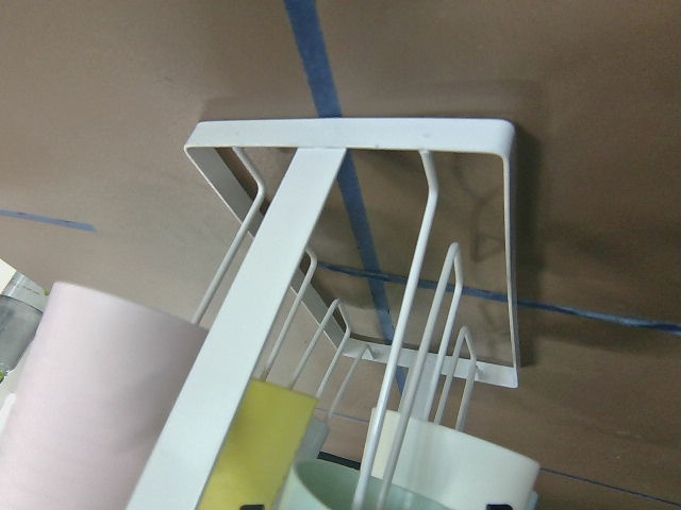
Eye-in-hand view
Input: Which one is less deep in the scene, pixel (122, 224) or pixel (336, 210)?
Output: That would be pixel (336, 210).
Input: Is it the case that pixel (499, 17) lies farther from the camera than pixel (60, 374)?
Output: no
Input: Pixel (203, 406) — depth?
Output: It's roughly 0.148 metres from the lens.
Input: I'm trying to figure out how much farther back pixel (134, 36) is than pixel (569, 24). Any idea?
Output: 0.049 metres more distance.
